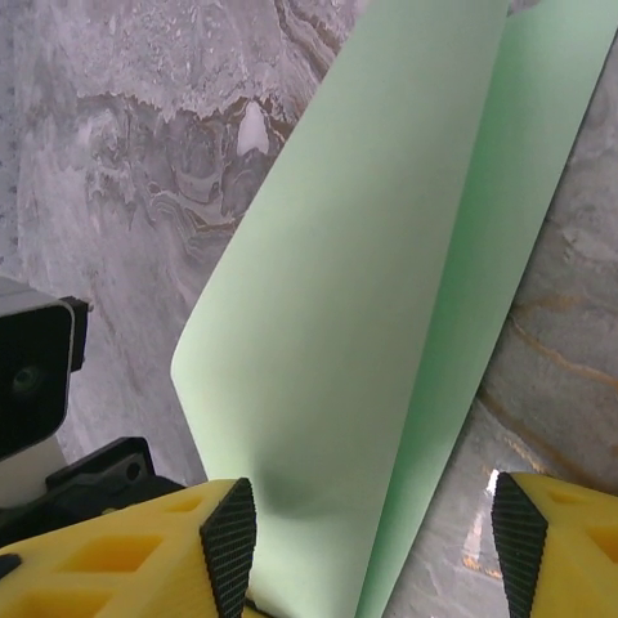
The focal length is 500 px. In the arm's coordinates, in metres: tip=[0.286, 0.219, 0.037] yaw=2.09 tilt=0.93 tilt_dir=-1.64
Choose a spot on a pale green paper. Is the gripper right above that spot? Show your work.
Pale green paper: pixel (554, 44)
Where the gripper would land: (459, 470)
Offset right in the image ≈ 0.027 m
Offset up in the image ≈ 0.082 m
Image right, in the arm's axes = (cos(yaw), sin(yaw)) = (cos(2.09), sin(2.09)) = (-0.496, 0.868)
Image up, in the arm's axes = (-sin(yaw), cos(yaw)) = (-0.868, -0.496)
Move = offset right × image right + offset up × image up = 0.027 × (-0.496, 0.868) + 0.082 × (-0.868, -0.496) = (-0.085, -0.017) m
New position = tip + move = (0.286, 0.219) + (-0.085, -0.017) = (0.201, 0.202) m
Length of the move = √((-0.085)² + (-0.017)²) = 0.087 m
Lined up (within 0.02 m)? 0.087 ≥ 0.02, so no
